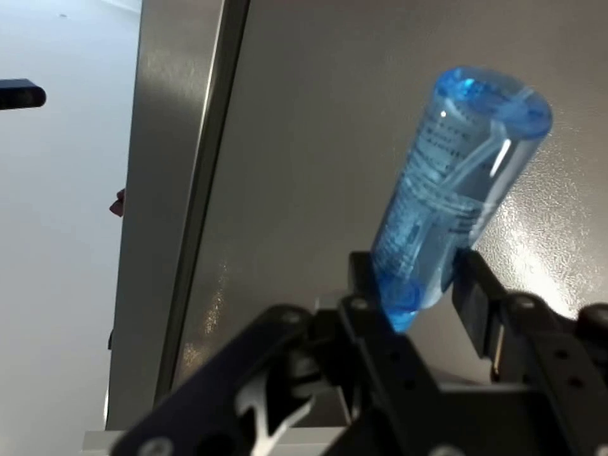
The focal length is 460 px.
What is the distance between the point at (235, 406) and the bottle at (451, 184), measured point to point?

3.3 inches.

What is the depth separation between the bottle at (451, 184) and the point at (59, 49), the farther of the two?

120.6 inches.

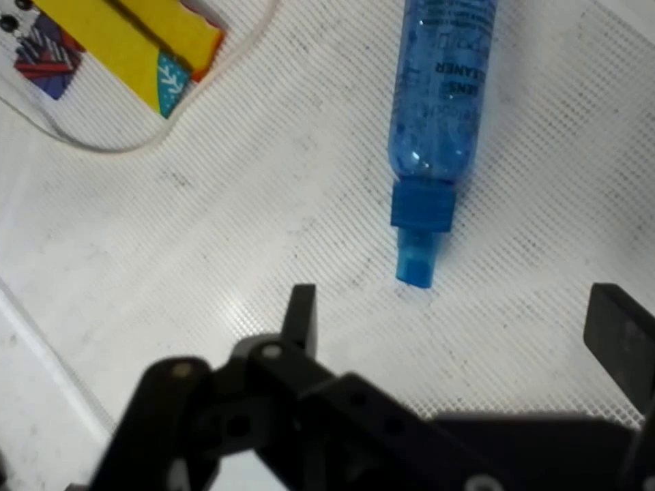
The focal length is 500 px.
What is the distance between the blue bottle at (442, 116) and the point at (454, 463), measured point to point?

4.9 inches.

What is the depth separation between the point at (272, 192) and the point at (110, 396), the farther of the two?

1.5 inches.

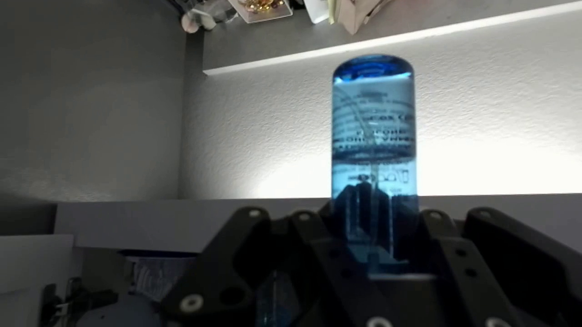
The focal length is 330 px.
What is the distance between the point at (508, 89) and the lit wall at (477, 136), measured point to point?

3.7 inches.

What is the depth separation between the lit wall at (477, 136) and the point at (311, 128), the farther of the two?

4.2 inches.

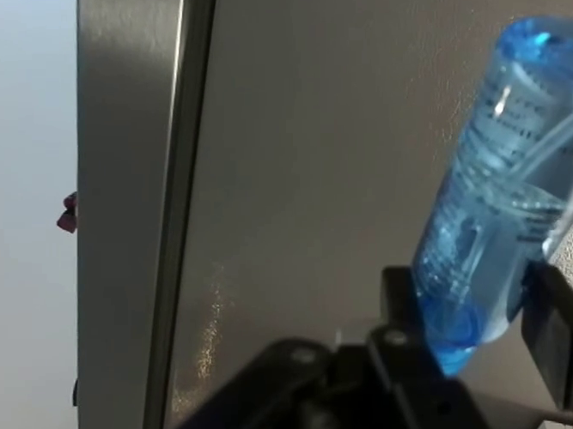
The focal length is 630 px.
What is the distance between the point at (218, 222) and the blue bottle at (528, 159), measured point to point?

14.9 inches.

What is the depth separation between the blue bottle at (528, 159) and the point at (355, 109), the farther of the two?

11.8 inches.

